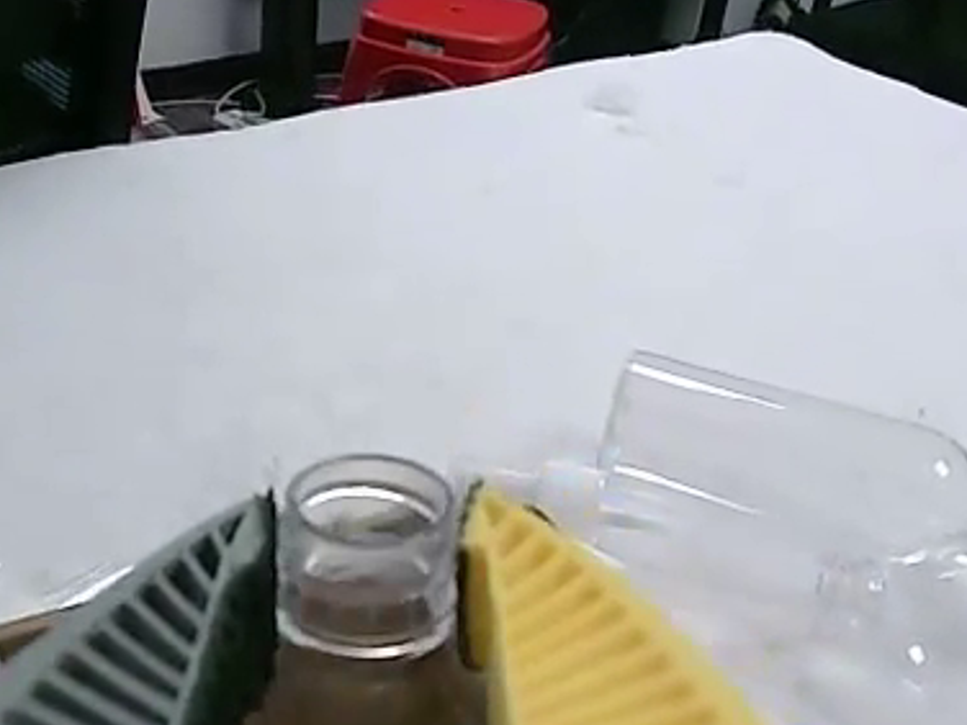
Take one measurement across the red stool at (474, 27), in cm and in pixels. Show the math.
Physical size ≈ 28.3 cm
Endpoints: (350, 47), (546, 17)
Size in pixels = √((546 - 350)² + (47 - 17)²) = 198 px
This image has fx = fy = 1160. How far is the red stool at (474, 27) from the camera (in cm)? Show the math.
Distance = focal length × physical size / size in pixels = 1160 × 28.3 / 198 = 165.8 cm
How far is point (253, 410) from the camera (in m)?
0.350
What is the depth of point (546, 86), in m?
0.599
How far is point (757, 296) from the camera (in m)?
0.430
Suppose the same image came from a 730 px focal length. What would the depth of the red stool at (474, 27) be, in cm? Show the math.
Distance = focal length × physical size / size in pixels = 730 × 28.3 / 198 = 104.3 cm
